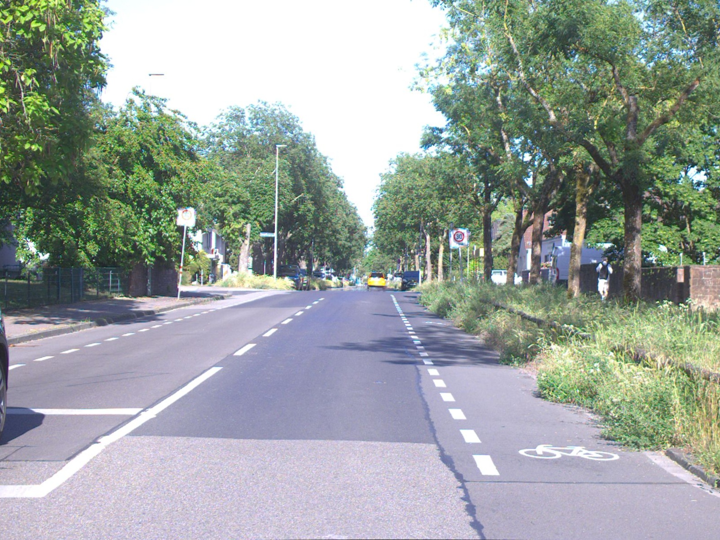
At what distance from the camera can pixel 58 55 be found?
27532 millimetres

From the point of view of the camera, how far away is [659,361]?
13.9m

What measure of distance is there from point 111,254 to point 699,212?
2354cm

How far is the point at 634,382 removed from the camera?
13440 millimetres

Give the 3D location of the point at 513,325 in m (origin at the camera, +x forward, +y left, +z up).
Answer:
(28.61, -2.85, -1.01)

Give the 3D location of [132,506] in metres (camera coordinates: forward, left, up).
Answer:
(8.90, 1.31, -1.35)

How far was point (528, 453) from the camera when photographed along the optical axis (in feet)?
39.0

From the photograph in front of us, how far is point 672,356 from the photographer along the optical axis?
44.6 feet

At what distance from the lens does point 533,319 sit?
1085 inches

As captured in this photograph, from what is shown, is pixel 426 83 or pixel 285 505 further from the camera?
pixel 426 83

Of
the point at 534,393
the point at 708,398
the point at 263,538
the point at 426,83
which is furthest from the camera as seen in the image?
the point at 426,83

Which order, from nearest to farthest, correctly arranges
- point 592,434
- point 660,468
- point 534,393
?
point 660,468, point 592,434, point 534,393

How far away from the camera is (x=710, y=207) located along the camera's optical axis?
58.3 metres

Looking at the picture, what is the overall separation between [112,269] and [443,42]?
13120mm

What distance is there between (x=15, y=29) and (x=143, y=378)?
37.5 ft

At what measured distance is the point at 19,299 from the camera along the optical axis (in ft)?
125

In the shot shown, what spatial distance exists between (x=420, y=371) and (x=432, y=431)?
7442 mm

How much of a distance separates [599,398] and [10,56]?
695 inches

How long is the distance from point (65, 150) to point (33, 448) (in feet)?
71.0

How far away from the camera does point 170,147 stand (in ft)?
181

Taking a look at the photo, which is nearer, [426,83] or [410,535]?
[410,535]

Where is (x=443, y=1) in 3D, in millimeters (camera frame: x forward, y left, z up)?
(30667, -1660, 5324)

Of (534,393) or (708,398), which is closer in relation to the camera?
(708,398)
